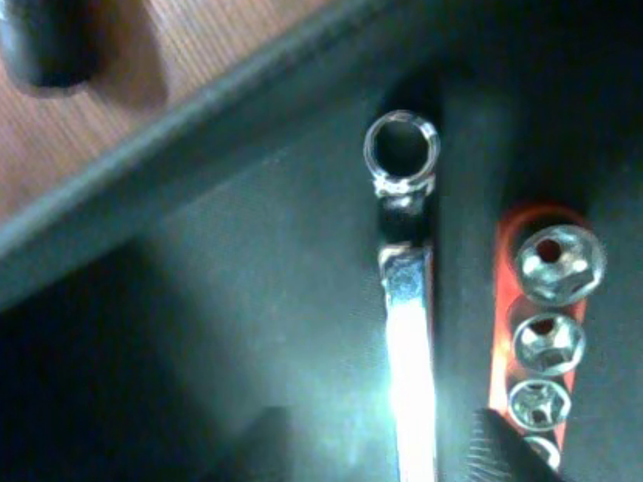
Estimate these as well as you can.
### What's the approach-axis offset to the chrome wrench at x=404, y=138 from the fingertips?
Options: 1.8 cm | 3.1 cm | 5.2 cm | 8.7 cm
3.1 cm

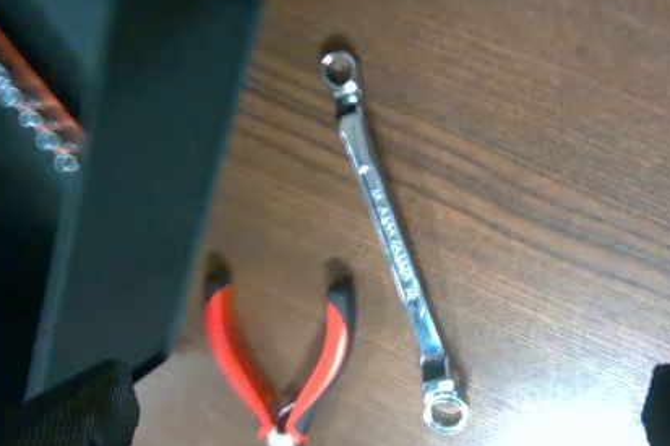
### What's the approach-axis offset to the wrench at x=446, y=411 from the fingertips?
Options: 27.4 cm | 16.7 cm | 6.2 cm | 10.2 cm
10.2 cm

